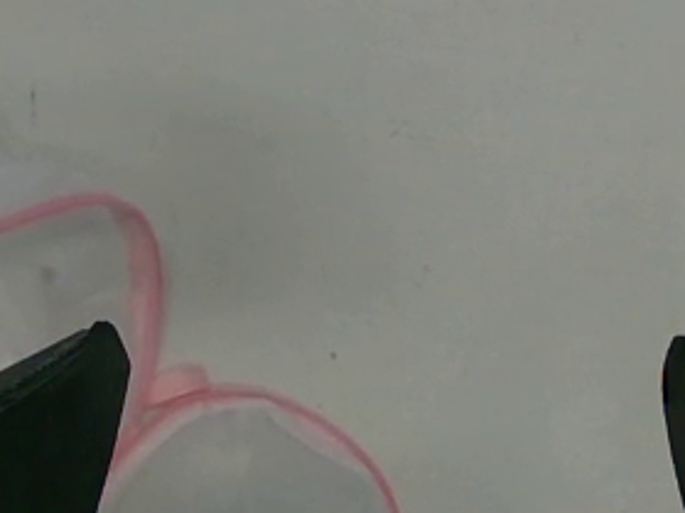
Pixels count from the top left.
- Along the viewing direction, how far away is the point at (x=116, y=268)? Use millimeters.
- The depth is 391 mm.
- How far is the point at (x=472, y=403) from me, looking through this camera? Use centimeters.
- Maybe 46.2 cm.
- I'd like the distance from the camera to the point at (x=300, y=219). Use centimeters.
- I'd say 43.5 cm.
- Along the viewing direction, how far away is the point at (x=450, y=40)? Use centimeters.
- 48.5 cm or so.
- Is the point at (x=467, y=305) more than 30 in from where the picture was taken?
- nope
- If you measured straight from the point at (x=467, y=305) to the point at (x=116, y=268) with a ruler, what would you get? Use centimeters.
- Around 17.0 cm, point to point.
